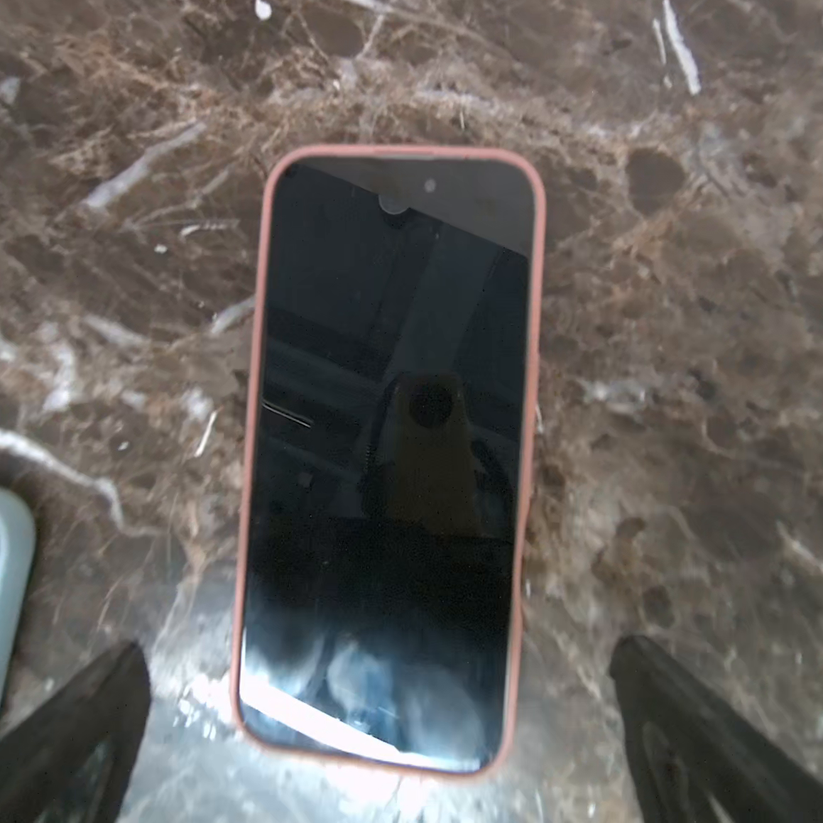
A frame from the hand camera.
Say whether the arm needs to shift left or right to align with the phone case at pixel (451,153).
Right.

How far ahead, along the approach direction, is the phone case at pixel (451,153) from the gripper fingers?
Roughly 8.6 centimetres.

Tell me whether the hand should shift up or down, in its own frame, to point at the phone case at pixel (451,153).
Up.

